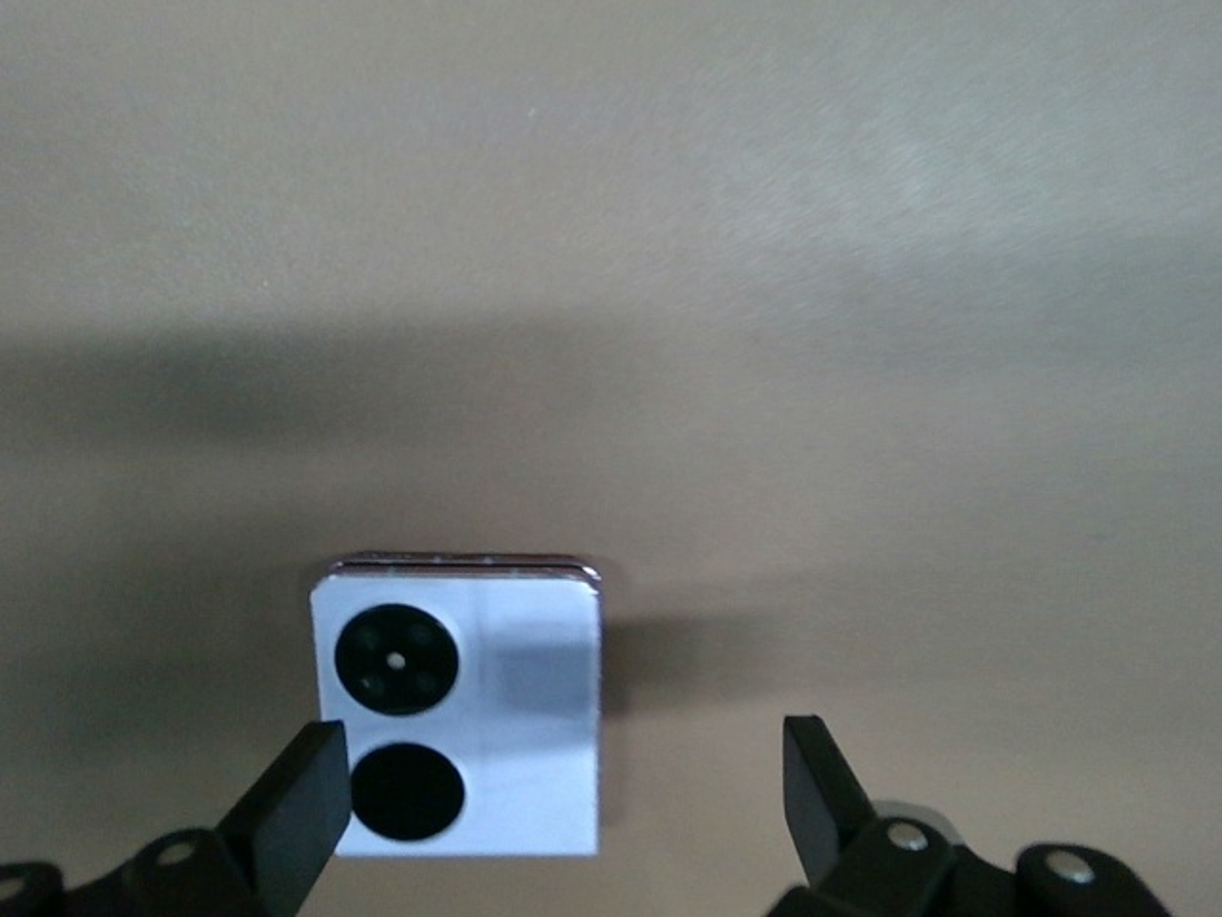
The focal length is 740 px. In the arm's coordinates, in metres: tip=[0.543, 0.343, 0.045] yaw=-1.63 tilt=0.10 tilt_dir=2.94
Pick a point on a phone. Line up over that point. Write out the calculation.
Phone: pixel (480, 709)
Where the gripper would land: (572, 681)
Offset right in the picture ≈ -0.024 m
Offset up in the picture ≈ -0.007 m
Picture right, in the arm's axes = (cos(yaw), sin(yaw)) = (cos(-1.63), sin(-1.63)) = (-0.059, -0.998)
Picture up, in the arm's axes = (-sin(yaw), cos(yaw)) = (0.998, -0.059)
Move = offset right × picture right + offset up × picture up = -0.024 × (-0.059, -0.998) + (-0.007) × (0.998, -0.059) = (-0.006, 0.024) m
Target = tip + move = (0.543, 0.343) + (-0.006, 0.024) = (0.537, 0.367) m
Distance to move = √((-0.006)² + 0.024²) = 0.025 m
Already lined up (within 0.02 m)? 0.025 ≥ 0.02, so no
